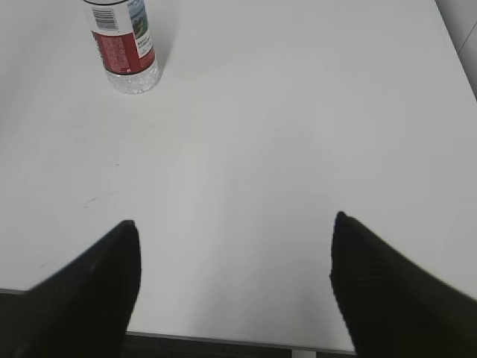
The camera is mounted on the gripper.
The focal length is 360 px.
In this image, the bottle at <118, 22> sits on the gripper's left.
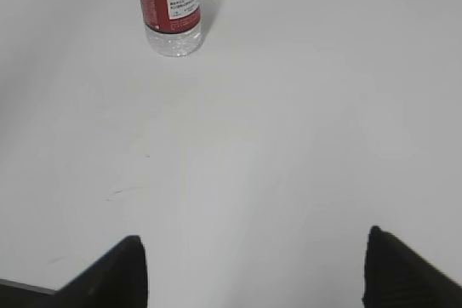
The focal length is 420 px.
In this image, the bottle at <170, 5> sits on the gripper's left.
